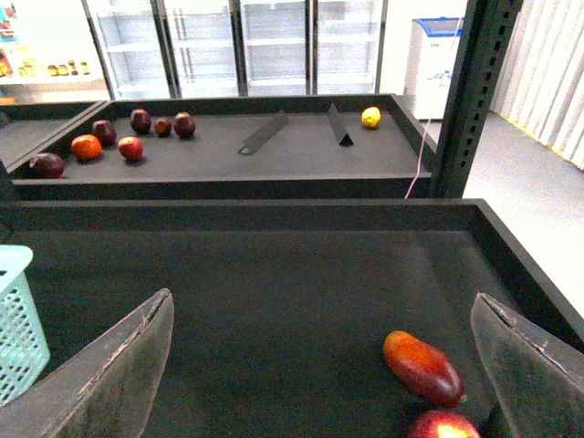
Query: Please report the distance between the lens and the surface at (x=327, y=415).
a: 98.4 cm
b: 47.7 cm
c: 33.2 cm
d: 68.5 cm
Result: b
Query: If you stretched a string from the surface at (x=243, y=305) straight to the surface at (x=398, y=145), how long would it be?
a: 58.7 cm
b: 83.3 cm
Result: b
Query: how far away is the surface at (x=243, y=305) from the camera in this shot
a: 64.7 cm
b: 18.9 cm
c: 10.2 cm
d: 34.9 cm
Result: a
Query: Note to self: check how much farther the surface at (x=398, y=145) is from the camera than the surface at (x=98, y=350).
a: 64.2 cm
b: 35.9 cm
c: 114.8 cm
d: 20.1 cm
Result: c
